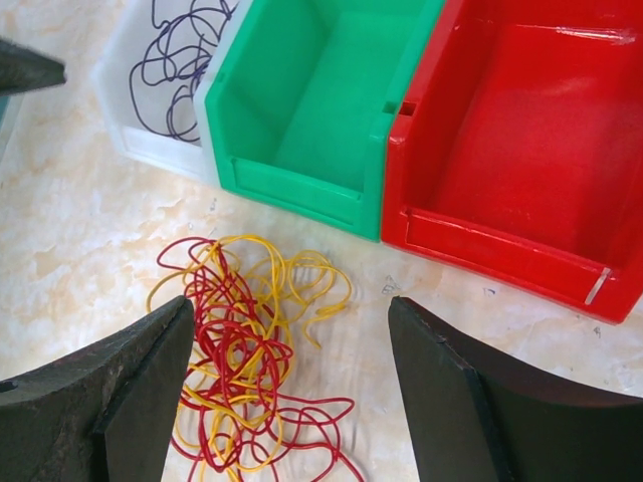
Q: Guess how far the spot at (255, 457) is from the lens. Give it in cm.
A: 27.0 centimetres
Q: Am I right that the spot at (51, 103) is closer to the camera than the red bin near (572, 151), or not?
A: no
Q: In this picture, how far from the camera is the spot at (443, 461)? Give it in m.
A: 0.097 metres
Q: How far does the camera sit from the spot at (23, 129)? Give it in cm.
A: 47.0 centimetres
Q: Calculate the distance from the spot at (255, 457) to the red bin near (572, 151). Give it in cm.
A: 26.4 centimetres
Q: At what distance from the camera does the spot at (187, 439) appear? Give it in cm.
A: 29.3 centimetres
